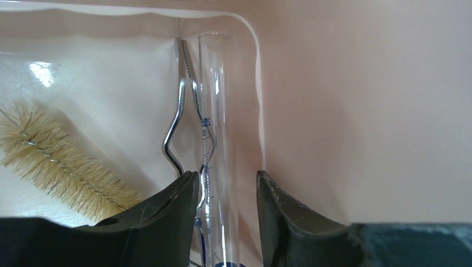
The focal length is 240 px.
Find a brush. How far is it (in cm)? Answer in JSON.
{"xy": [46, 158], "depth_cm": 12.3}
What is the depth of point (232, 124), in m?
0.158
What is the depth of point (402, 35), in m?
0.176
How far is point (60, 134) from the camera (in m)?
0.124
